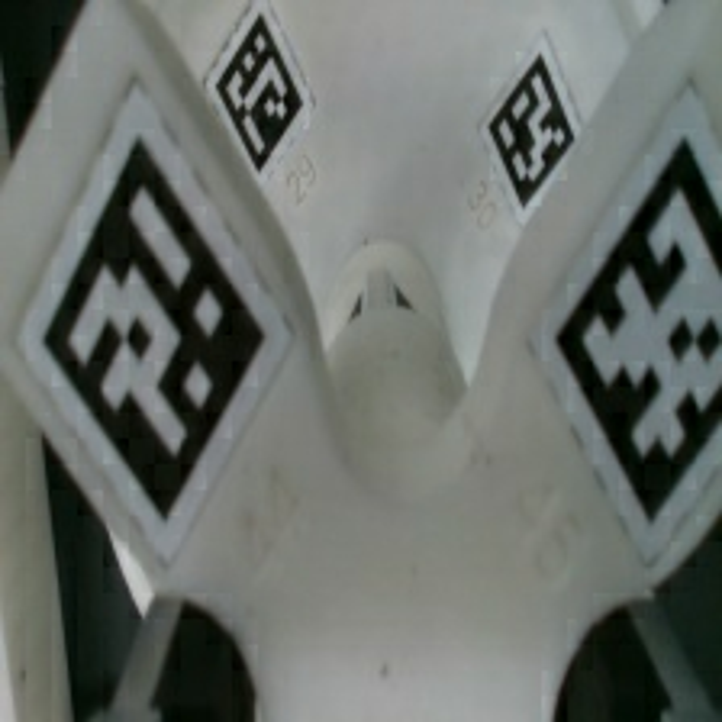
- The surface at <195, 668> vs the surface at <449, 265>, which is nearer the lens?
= surface at <195, 668>
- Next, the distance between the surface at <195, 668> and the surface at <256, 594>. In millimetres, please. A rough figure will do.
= 9
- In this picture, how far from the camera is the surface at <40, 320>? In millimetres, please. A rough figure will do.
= 63
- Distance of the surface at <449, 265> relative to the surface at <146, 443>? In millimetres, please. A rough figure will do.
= 127
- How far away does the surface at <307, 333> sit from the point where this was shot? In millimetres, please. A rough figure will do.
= 63
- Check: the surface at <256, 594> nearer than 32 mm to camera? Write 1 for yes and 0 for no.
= 0
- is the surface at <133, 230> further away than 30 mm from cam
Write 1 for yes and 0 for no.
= 1
